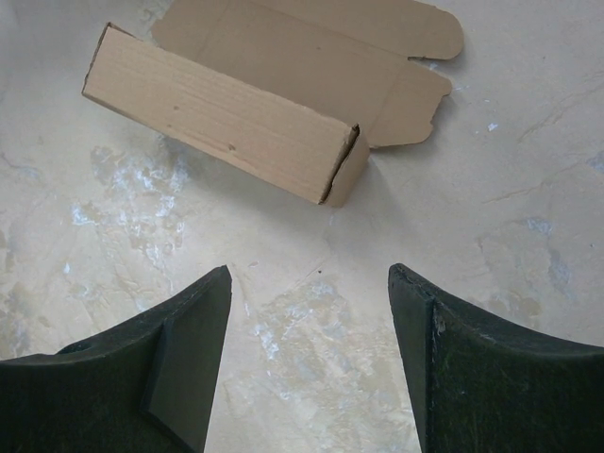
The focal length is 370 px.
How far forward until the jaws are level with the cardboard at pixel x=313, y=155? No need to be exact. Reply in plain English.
That'd be 9 cm.
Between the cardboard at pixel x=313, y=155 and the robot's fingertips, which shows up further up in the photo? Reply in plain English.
In the photo, the cardboard at pixel x=313, y=155 appears further up.
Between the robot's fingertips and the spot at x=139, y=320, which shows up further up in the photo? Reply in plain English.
In the photo, the robot's fingertips appear further up.
